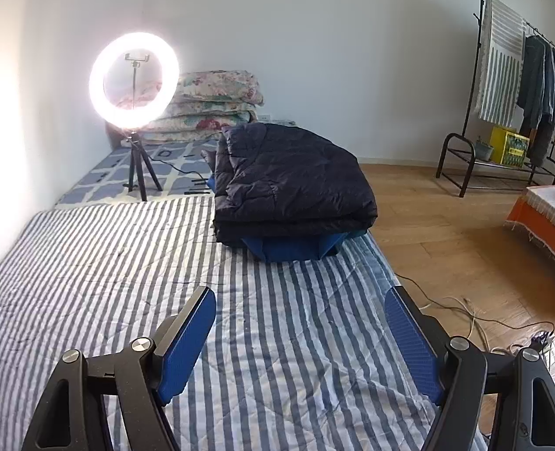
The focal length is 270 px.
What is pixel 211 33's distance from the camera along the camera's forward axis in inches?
51.72

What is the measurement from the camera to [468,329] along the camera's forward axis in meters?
0.685

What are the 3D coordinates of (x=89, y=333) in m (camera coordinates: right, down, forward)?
(-0.287, 0.162, 0.317)

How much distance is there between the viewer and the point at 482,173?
181.0 centimetres

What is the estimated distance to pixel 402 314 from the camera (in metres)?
0.096

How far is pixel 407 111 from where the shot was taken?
1733 millimetres

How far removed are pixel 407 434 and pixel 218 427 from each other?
0.205 meters

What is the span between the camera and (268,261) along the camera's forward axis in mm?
450

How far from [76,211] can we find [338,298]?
706mm

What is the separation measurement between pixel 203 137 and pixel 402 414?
1.227 m

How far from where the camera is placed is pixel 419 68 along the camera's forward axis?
1.537 m

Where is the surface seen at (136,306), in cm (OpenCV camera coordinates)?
(-22.3, 12.5, 37.3)

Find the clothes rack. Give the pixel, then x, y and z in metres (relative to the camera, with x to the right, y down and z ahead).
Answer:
[476,66], at (1.321, -1.078, 1.238)

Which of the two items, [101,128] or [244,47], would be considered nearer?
[101,128]

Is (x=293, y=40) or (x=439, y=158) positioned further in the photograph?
(x=439, y=158)

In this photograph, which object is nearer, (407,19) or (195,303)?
(195,303)

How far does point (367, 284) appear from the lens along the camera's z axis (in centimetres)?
41.6

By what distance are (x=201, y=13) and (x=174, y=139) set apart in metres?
0.860
